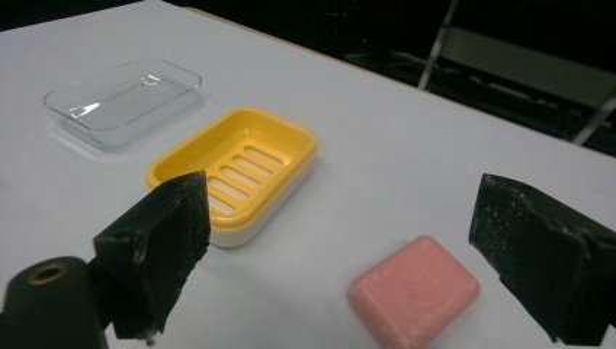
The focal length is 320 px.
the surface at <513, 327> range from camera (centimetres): 21.5
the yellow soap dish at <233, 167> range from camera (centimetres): 27.9
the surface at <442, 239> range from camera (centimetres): 26.4
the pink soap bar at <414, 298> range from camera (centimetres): 18.9
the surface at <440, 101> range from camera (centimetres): 44.1
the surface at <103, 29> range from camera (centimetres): 48.5
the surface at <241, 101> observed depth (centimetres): 38.3
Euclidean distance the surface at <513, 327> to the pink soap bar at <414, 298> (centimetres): 8.7
